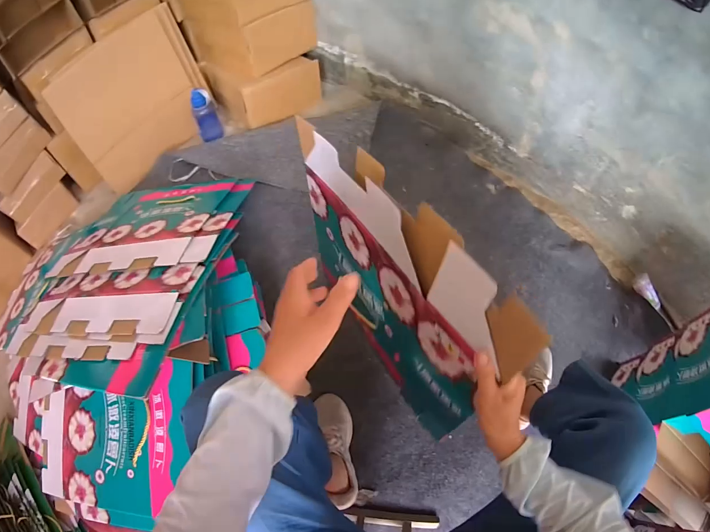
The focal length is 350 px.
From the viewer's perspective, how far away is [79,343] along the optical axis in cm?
48.2

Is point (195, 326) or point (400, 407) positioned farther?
point (400, 407)

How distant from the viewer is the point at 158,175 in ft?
3.296

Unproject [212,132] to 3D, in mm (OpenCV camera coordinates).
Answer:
(-458, -447, 1016)

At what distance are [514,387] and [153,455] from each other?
0.564 meters

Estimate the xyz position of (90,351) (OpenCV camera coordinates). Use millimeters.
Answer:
(-468, 134, 473)

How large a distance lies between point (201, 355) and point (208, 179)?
62.2 cm

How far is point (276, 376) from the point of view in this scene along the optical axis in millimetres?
273

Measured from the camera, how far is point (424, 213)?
0.374 m

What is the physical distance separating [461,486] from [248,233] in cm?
83.4

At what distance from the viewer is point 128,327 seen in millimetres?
500

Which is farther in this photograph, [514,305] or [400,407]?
[400,407]

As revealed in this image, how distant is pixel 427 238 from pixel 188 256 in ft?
1.605

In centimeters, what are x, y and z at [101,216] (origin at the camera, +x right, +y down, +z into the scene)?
(-78.5, -18.1, 87.5)

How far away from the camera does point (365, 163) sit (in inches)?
16.96

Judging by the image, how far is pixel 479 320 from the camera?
33.6cm

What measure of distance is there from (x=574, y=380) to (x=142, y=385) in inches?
28.49

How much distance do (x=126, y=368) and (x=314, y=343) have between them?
37.1 cm

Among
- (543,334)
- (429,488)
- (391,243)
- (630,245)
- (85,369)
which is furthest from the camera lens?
(630,245)

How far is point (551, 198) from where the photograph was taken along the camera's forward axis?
3.089 feet

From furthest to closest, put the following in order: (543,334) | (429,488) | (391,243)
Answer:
(429,488) > (391,243) > (543,334)

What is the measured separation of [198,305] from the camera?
57.4 cm
